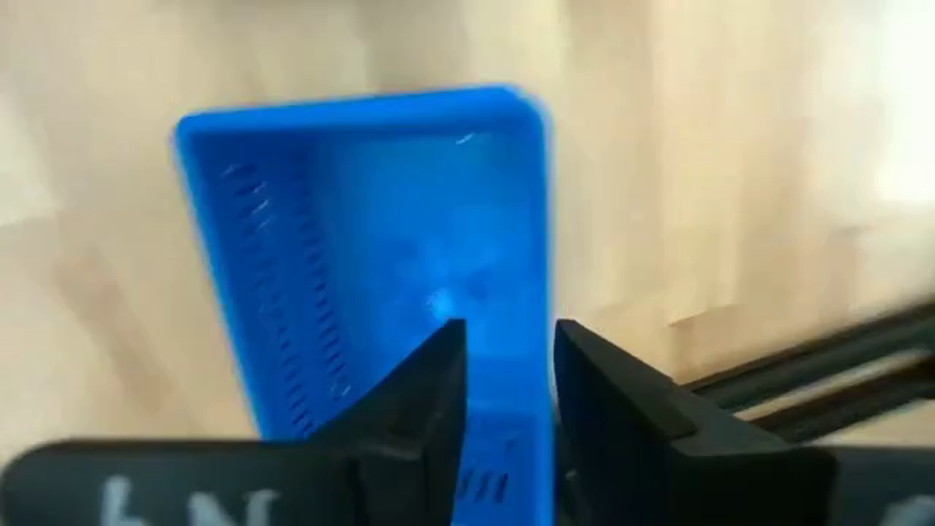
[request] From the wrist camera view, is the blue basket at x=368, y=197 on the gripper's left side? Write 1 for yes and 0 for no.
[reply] 1
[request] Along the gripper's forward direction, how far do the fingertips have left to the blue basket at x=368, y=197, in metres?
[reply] 0.114 m more.
